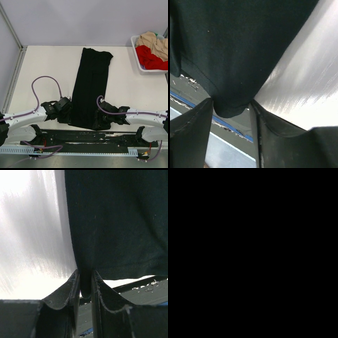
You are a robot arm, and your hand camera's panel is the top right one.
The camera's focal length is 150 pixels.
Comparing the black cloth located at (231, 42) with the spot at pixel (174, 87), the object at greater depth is the spot at pixel (174, 87).
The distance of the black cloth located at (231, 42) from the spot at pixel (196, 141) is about seven centimetres.
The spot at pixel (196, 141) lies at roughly nine centimetres from the camera.
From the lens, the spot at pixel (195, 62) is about thirteen centimetres away.
